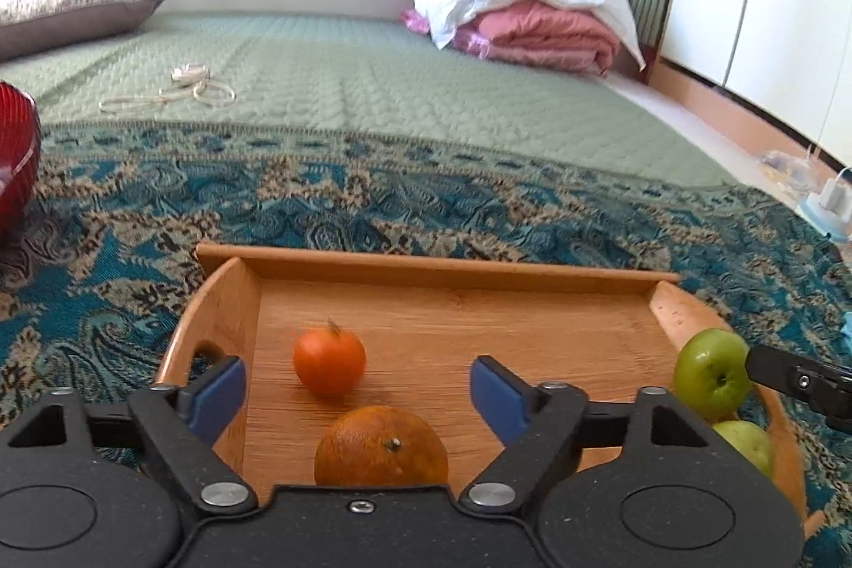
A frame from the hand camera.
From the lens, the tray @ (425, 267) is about 29.3 cm away.
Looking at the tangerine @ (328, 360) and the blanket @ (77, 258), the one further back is the blanket.
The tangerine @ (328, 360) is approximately 3.7 cm in width.
